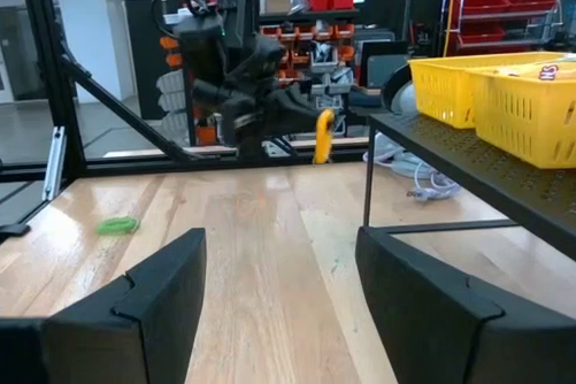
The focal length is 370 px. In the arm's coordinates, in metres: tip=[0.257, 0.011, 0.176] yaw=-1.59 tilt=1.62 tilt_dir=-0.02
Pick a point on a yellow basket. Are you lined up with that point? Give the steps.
Yellow basket: pixel (535, 114)
Going straight down, the gripper lands: below the picture
Error right in the picture ≈ 0.172 m
Error up in the picture ≈ 0.131 m
Picture right, in the arm's axes = (cos(yaw), sin(yaw)) = (cos(-1.59), sin(-1.59)) = (-0.019, -1.000)
Picture up, in the arm's axes = (-sin(yaw), cos(yaw)) = (1.000, -0.019)
Move = error right · picture right + error up · picture up = 0.172 · (-0.019, -1.000) + 0.131 · (1.000, -0.019) = (0.128, -0.174) m
Goal = tip + move = (0.257, 0.011) + (0.128, -0.174) = (0.385, -0.163) m
Length of the move = √(0.128² + (-0.174)²) = 0.216 m
Lined up (within 0.02 m)? 0.216 ≥ 0.02, so no
